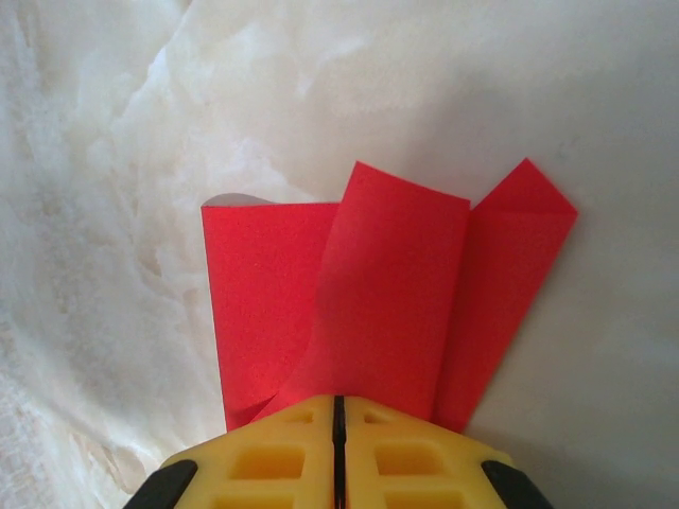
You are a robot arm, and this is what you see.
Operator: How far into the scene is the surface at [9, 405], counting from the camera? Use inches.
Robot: 11 inches
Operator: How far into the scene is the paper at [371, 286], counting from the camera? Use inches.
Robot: 3 inches
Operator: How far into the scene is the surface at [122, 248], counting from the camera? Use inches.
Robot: 6 inches
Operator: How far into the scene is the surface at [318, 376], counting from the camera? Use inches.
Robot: 4 inches
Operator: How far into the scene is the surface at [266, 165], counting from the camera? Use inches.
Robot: 4 inches
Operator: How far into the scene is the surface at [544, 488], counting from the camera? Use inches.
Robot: 3 inches
